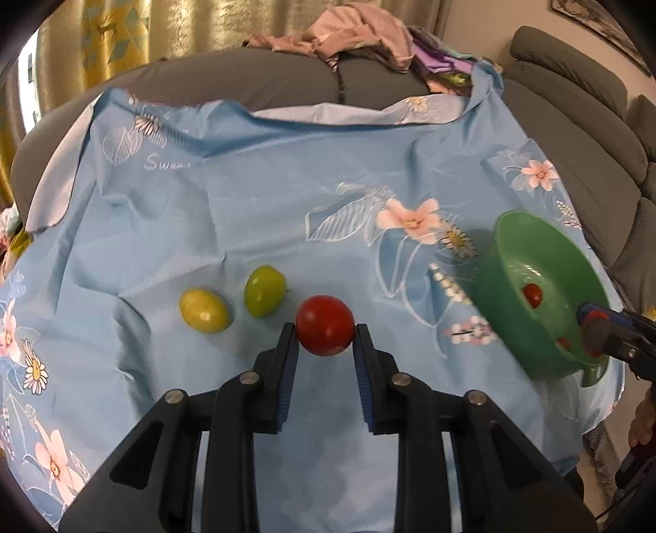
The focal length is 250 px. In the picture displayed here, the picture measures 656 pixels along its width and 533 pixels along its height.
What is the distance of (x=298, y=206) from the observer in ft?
0.958

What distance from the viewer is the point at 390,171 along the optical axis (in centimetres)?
38.6

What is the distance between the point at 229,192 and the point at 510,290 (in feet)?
1.087

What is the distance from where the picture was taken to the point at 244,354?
18.6cm

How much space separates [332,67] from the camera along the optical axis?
0.426 meters

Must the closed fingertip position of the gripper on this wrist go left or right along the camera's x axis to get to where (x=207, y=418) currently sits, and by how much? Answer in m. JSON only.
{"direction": "left", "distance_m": 0.039}

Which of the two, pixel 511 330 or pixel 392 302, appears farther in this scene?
pixel 392 302

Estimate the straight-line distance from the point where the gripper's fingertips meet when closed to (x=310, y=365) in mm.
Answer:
72

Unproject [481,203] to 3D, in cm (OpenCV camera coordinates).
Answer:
(27.7, -11.6, 38.5)

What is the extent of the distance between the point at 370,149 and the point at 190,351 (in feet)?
1.429

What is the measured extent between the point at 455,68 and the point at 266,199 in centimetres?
60.5

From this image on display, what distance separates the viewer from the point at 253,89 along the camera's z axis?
370 millimetres

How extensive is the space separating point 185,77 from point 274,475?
0.556 m

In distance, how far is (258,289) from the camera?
0.196 meters

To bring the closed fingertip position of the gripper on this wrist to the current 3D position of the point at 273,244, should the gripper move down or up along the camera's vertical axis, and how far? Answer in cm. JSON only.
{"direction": "up", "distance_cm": 5.7}

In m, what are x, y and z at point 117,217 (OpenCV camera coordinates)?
(-0.291, -0.069, 0.250)

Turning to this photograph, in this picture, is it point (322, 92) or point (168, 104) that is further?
point (322, 92)

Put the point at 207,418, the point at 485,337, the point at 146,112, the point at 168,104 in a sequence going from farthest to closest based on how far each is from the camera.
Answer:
1. the point at 168,104
2. the point at 146,112
3. the point at 485,337
4. the point at 207,418

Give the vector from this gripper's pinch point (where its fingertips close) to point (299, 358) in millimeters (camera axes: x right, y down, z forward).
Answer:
(-23, 37, 60)

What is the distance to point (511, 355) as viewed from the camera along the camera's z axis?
16.5cm

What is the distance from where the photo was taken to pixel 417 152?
0.397 metres

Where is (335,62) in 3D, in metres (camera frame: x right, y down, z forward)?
(0.015, -0.454, 0.419)

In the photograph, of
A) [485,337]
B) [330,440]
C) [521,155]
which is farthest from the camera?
[521,155]

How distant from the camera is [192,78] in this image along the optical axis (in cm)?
30.3

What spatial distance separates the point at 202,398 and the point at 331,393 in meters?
0.123

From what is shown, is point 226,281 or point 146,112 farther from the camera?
point 146,112

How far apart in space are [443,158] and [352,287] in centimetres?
41.3
